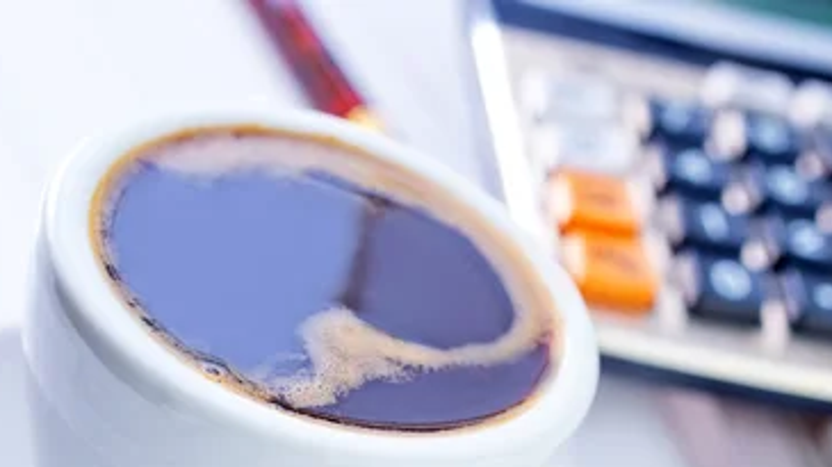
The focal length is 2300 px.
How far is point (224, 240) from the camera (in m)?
0.312
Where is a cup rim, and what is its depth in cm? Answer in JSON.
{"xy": [260, 415], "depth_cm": 28.0}
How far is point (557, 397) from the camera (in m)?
0.303
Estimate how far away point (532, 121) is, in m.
0.427
